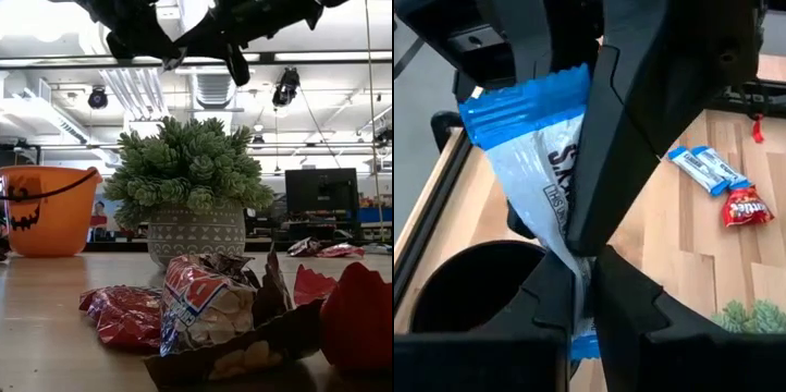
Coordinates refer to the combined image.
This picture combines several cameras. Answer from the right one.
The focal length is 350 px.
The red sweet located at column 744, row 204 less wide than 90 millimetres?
yes
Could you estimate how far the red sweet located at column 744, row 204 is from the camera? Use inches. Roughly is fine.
Somewhere near 18 inches.
